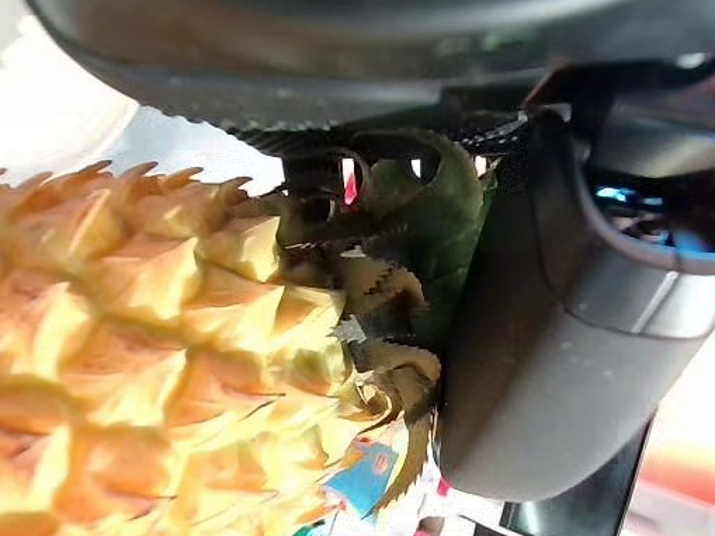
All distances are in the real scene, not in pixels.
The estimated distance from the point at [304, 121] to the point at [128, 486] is 6.5 cm.
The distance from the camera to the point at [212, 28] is 4.8 cm.
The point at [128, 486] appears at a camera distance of 7.4 cm.
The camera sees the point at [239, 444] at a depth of 8.1 cm.
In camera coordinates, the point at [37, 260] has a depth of 8.6 cm.
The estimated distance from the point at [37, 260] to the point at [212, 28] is 6.2 cm.
